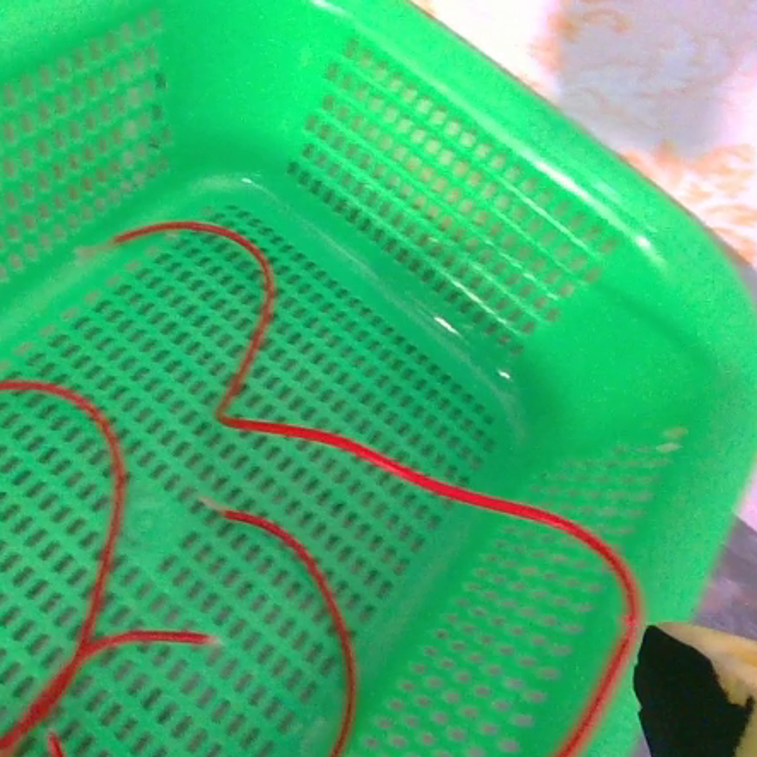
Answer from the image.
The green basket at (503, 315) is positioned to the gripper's right.
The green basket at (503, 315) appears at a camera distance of 287 millimeters.
